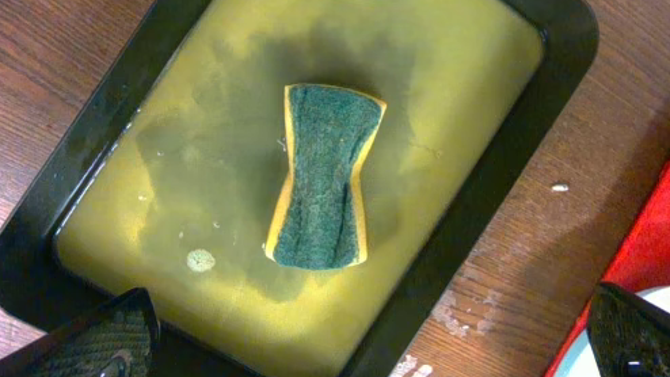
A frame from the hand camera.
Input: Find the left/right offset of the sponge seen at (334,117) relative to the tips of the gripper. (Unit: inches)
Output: 0.8 left
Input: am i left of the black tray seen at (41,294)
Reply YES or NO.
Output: NO
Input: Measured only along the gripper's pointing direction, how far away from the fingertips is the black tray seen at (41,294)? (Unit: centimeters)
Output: 8.4
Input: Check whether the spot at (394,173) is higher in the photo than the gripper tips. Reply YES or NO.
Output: YES
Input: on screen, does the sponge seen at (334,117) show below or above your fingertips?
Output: above
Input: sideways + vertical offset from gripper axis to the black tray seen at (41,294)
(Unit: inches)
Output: 6.1 left; 3.0 down
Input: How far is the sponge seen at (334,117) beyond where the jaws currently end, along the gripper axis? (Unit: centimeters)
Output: 12.9
